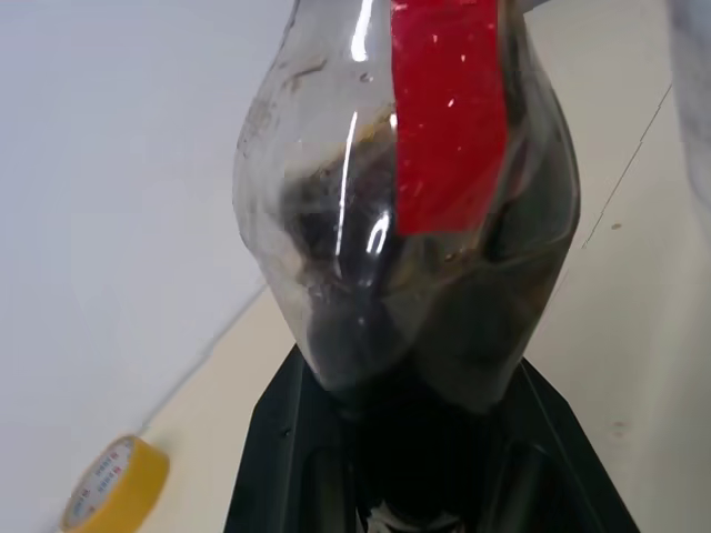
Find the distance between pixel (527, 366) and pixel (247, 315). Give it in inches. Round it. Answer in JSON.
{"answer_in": 20}

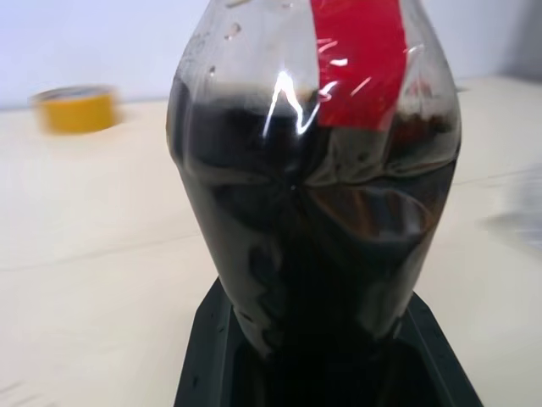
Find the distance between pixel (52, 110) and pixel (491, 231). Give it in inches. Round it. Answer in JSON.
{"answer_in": 17}

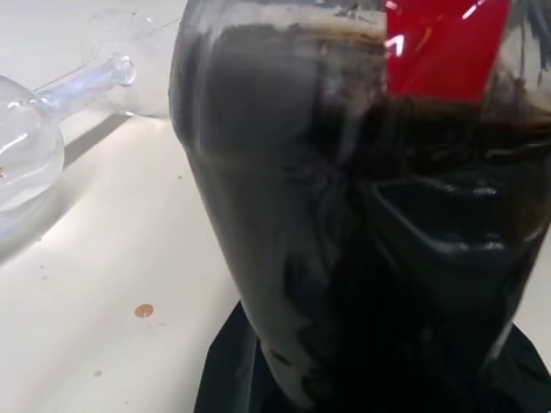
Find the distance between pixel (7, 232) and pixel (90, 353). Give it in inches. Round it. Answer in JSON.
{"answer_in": 3}

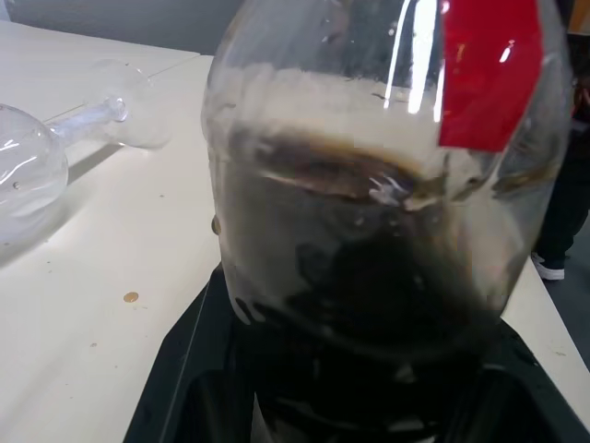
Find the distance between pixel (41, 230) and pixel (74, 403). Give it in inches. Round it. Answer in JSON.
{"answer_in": 4}

